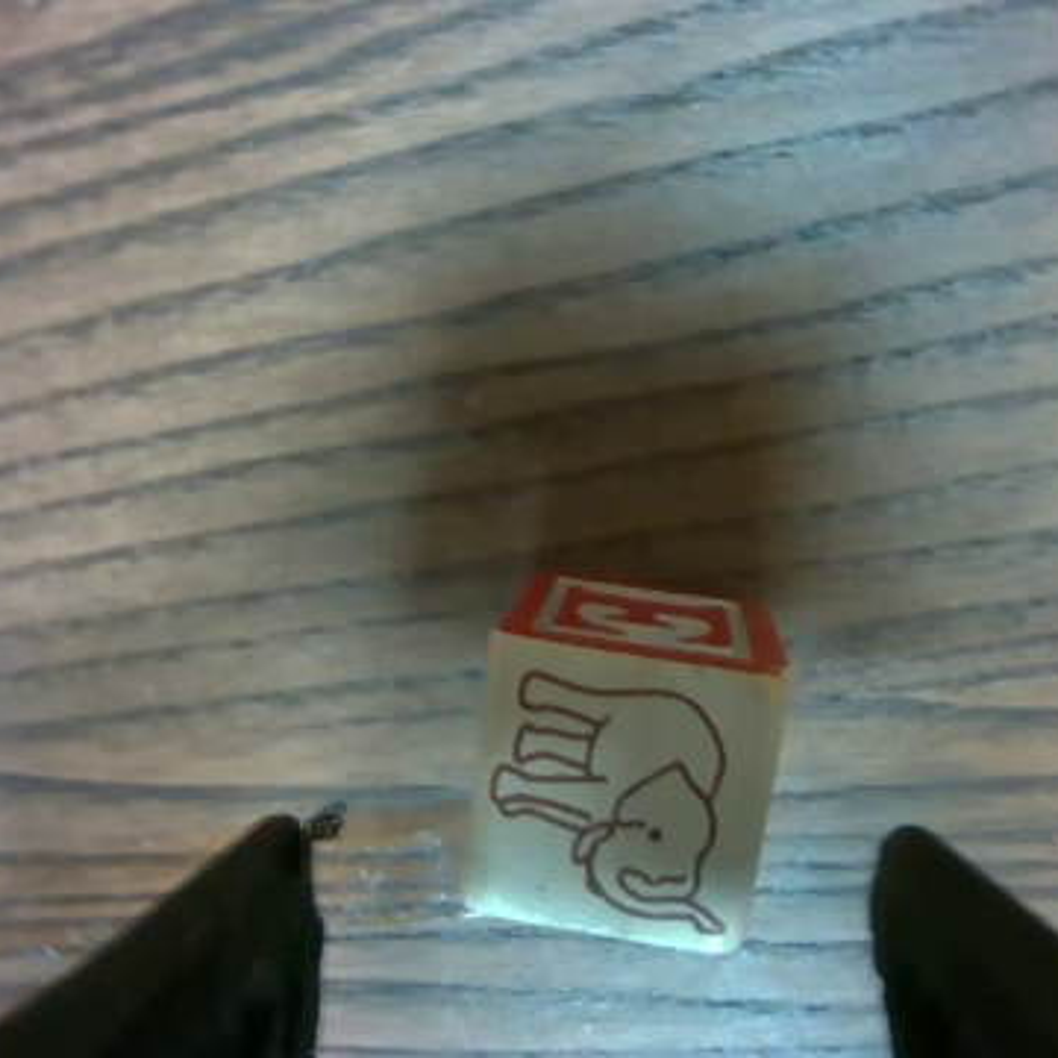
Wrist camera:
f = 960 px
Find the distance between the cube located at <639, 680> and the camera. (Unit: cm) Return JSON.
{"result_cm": 9.3}
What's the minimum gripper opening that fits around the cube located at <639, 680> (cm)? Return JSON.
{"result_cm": 2.9}
